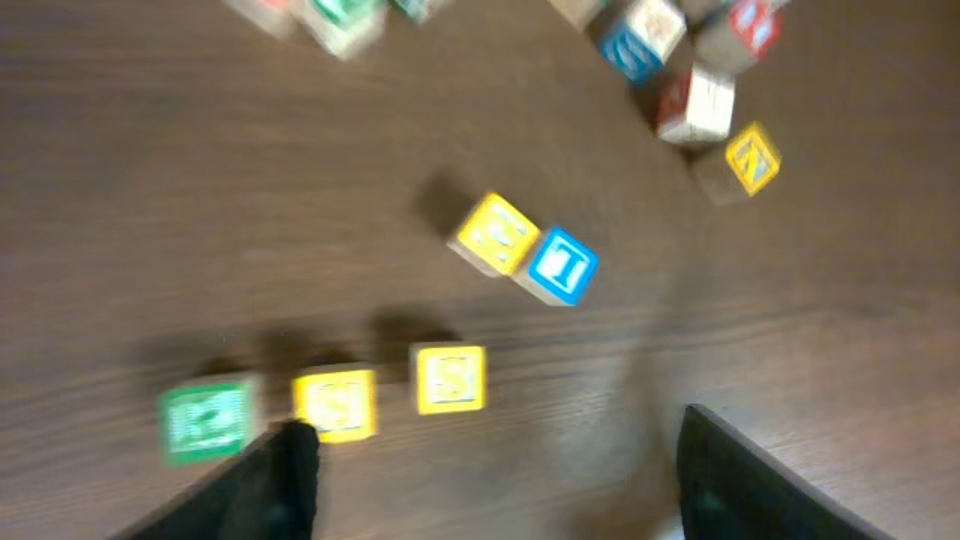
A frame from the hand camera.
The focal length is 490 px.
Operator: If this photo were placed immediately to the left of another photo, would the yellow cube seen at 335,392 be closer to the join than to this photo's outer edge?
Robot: no
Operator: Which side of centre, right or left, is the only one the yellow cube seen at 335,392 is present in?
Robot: left
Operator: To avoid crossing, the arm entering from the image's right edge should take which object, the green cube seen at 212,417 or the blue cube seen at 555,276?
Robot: the blue cube
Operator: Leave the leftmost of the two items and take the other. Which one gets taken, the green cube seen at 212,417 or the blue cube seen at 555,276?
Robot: the blue cube
